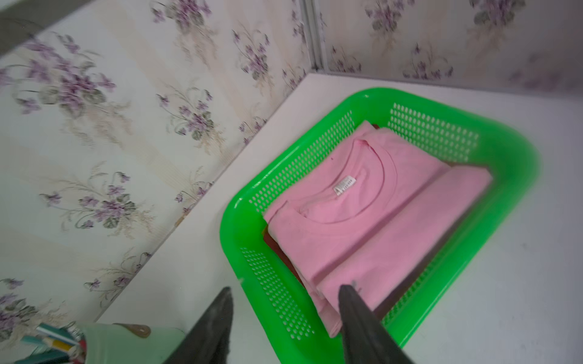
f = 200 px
(1) Distance of point (131, 234) relative to point (406, 105)? Report lengths in millimeters.
Solution: 573 millimeters
(2) Find the distance between point (272, 71) and the camera. Report lengths in millimeters.
Solution: 578 millimeters
(3) What depth would a depth sensor at the camera report for point (156, 213)? Report lengths in millimeters.
Solution: 449 millimeters
